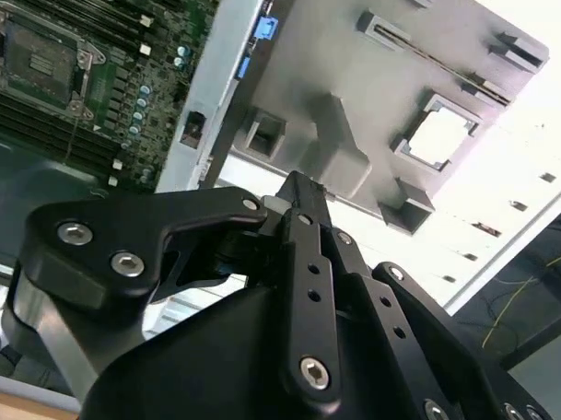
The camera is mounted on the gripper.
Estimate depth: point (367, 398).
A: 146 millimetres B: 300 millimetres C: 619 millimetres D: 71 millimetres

D

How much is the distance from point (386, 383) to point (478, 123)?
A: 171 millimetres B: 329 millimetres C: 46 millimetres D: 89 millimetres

B

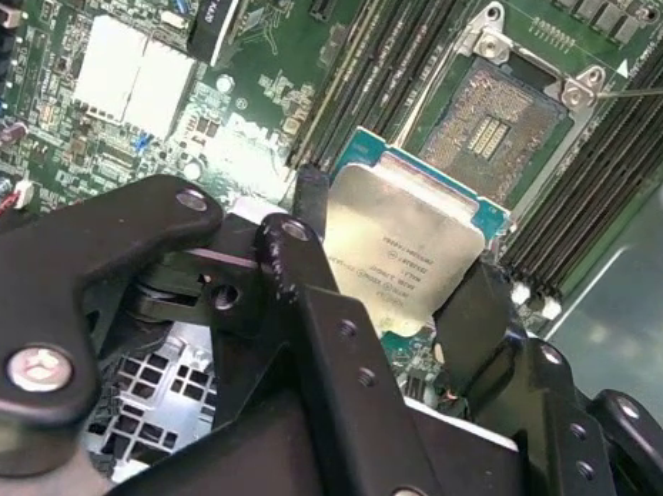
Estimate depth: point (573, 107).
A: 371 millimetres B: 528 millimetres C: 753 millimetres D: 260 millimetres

D

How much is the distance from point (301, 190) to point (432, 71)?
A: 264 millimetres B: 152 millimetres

B

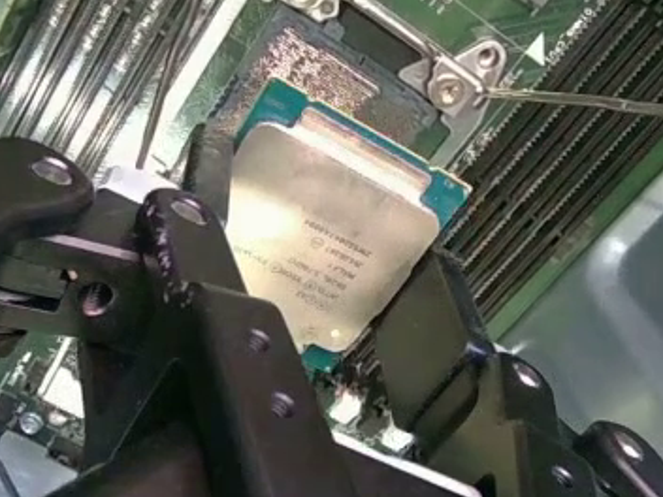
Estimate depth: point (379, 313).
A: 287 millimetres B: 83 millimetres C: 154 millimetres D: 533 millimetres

C

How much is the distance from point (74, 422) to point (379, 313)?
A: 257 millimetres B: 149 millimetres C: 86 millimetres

B

